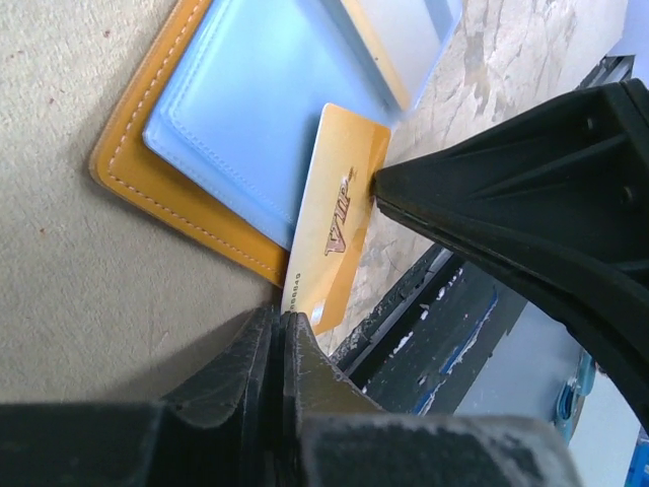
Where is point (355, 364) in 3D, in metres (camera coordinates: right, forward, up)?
(0.015, 0.221, -0.061)

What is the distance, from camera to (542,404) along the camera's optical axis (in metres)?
0.631

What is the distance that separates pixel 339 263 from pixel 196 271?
6.2 cm

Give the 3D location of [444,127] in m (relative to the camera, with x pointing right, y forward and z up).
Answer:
(0.062, 0.230, 0.060)

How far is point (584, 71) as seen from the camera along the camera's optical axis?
42.4 centimetres

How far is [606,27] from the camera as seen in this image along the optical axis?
454 mm

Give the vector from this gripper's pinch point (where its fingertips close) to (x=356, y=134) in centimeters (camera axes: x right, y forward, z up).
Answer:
(2.6, 0.8, 6.4)

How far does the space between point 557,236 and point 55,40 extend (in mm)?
141

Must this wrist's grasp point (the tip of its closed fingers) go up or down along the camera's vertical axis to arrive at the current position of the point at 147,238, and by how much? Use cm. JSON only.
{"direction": "up", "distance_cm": 2.6}

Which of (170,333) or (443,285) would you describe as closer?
(170,333)

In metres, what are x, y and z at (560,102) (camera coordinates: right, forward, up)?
(0.077, 0.145, 0.046)

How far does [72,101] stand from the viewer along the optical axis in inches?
3.62

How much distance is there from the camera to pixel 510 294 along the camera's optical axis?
37.2 cm

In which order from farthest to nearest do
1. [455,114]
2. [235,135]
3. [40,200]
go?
[455,114] → [235,135] → [40,200]

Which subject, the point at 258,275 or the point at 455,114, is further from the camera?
the point at 455,114

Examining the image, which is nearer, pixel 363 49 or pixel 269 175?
pixel 269 175

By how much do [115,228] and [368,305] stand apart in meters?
0.133

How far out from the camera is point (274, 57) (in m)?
0.122

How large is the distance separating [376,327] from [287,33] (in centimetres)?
15.3

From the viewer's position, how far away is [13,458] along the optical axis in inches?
1.15

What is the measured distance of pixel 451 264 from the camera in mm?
287

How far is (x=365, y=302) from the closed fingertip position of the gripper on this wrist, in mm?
70

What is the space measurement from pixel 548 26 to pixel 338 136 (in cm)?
26.1

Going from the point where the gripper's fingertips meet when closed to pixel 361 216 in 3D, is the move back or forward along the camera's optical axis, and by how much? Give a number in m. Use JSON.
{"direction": "forward", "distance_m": 0.028}

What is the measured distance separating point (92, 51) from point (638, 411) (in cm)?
17.5

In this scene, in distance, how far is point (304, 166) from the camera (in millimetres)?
142

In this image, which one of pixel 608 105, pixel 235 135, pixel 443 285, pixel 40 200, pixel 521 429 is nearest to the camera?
pixel 521 429
